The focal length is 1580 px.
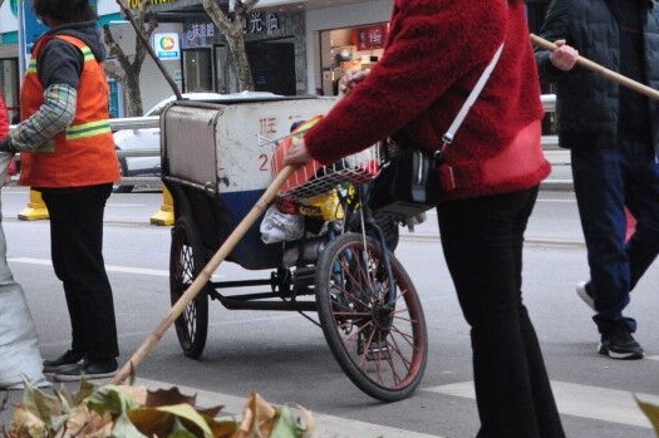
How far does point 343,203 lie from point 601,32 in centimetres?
136

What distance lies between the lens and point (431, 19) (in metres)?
4.24

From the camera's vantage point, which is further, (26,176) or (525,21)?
(26,176)

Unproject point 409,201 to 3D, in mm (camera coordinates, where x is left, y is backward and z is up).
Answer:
(-223, -4392, 49)

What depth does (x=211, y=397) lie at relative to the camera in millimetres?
6395

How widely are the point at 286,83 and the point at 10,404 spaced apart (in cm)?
3222

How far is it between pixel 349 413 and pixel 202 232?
1.64 metres

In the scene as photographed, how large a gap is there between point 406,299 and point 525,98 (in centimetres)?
201

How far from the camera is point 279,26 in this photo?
120 ft

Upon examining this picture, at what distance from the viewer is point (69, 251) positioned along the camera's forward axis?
6.98 metres

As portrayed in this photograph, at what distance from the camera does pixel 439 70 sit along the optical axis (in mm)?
4246

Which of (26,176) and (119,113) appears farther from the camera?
(119,113)

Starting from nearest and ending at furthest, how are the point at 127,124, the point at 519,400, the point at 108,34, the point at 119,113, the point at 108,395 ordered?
1. the point at 108,395
2. the point at 519,400
3. the point at 127,124
4. the point at 108,34
5. the point at 119,113

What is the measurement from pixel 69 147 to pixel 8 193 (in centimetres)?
1864

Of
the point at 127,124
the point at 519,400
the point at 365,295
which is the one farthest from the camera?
the point at 127,124

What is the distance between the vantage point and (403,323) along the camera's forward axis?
6.52 m

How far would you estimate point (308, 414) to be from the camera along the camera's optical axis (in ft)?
9.75

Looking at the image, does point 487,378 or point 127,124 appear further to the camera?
point 127,124

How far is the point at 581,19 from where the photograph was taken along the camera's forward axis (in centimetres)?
690

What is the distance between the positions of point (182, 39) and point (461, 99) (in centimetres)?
3525

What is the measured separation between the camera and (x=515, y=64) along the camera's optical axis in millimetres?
4380

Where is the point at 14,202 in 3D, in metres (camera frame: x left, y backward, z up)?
(4.57, -22.67, 0.23)

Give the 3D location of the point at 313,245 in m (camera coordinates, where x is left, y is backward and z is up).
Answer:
(0.07, -7.03, -0.12)
